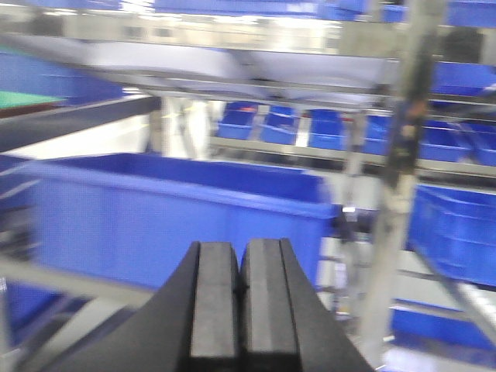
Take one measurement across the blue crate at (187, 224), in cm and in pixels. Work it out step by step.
True size ≈ 43.1 cm
Opposite edges: (37, 207), (320, 240)
Apparent size = √((320 - 37)² + (240 - 207)²) = 285 px
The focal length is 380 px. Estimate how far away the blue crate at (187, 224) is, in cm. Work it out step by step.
Depth = focal length × true size / apparent size = 380 × 43.1 / 285 = 57.5 cm
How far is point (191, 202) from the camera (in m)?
0.536
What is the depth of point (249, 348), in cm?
7.5
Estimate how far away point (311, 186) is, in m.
0.812
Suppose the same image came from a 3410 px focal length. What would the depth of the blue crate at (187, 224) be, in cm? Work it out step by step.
Depth = focal length × true size / apparent size = 3410 × 43.1 / 285 = 515.7 cm
